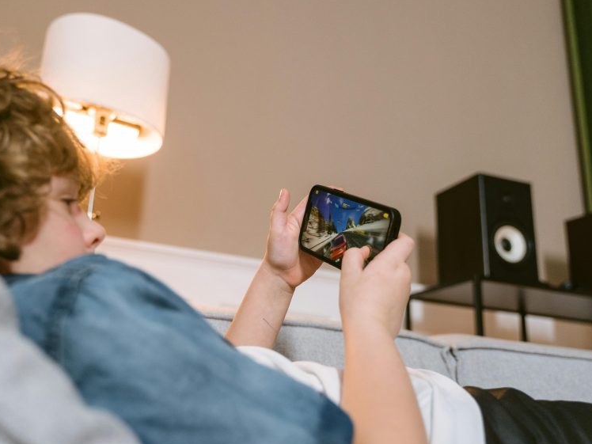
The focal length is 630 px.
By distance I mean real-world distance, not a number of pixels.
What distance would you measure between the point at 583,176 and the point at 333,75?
1240 millimetres

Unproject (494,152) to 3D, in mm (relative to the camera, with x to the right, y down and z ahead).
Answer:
(793, -280, 2588)

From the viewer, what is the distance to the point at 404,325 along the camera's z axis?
2.16 m

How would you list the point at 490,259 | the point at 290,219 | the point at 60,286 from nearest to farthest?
the point at 60,286 < the point at 290,219 < the point at 490,259

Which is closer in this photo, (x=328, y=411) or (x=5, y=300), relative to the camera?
(x=5, y=300)

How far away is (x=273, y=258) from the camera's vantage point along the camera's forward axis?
0.94 m

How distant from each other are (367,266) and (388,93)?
179 cm

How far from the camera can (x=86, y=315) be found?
45 centimetres

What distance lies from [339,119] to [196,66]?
0.55 meters

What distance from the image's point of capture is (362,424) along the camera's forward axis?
1.75 feet

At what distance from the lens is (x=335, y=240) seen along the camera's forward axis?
2.72 ft

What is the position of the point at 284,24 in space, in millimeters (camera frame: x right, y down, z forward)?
(-41, -699, 2244)

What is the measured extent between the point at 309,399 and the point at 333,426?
0.03 metres

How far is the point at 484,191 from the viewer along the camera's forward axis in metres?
2.02

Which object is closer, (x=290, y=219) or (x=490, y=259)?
(x=290, y=219)

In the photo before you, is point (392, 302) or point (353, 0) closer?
point (392, 302)

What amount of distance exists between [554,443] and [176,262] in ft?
4.29

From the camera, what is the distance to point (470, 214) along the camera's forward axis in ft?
6.68

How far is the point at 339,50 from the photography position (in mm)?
2340

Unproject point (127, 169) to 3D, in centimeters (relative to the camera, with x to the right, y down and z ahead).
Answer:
(-51, -16, 187)

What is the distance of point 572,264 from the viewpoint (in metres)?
2.35

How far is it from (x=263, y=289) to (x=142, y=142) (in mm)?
792

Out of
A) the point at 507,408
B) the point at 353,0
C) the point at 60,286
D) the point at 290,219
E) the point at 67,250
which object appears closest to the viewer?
the point at 60,286
